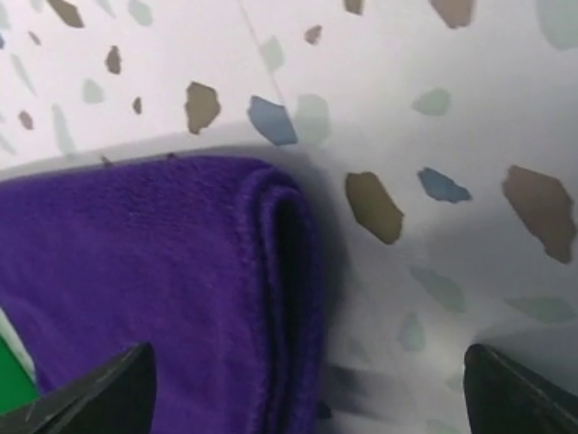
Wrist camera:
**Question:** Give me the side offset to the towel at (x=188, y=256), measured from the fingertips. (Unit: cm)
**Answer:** About 3.6 centimetres left.

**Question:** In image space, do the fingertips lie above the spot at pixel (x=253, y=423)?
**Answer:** Yes.

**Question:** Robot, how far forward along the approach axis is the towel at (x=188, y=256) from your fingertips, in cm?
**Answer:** 4.2 centimetres from the fingertips.

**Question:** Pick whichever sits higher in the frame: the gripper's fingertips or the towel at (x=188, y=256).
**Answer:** In the frame, the towel at (x=188, y=256) appears higher than the gripper's fingertips.

